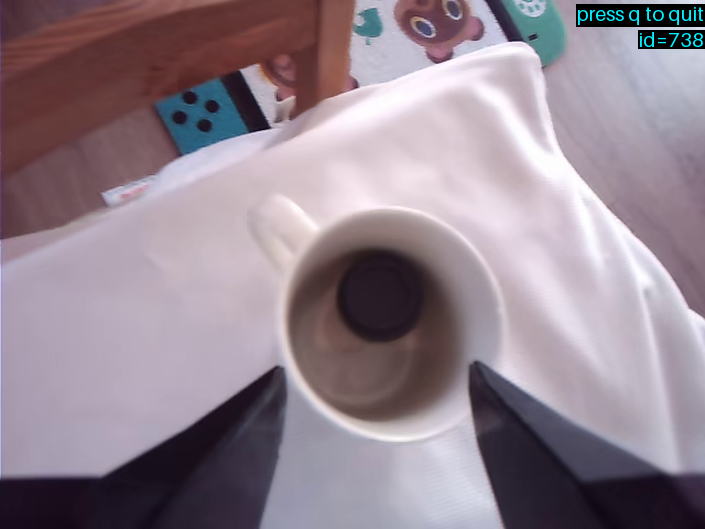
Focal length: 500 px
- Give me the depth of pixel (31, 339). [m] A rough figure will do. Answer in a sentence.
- The depth is 0.22 m.
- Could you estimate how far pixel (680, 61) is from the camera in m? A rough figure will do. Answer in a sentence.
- It's about 1.17 m away.
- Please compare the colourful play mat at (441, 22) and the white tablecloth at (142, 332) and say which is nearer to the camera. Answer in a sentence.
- The white tablecloth sits closer.
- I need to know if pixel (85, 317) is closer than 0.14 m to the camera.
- no
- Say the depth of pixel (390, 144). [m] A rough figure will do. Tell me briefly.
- Depth: 0.27 m.
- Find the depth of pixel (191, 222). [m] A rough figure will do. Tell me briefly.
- Around 0.24 m.
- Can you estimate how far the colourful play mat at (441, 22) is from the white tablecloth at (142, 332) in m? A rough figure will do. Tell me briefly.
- Around 0.96 m.
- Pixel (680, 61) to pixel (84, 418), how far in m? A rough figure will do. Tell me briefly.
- About 1.40 m.
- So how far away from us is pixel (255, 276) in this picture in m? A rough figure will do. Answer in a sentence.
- The depth is 0.25 m.
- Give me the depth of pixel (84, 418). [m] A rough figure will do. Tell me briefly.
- 0.22 m, roughly.
